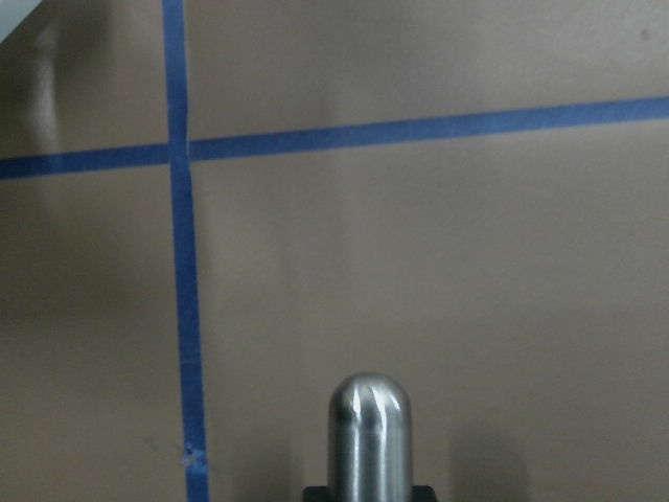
### quick q: the spot at (531, 429) under 40 cm from the cam? Write 1 for yes and 0 for no.
1

### Find the distance between the spot at (490, 365) and the camera. (in centimetres)
20.1 cm

### Give me the depth of the spot at (122, 87). (in centimetres)
22.2 cm

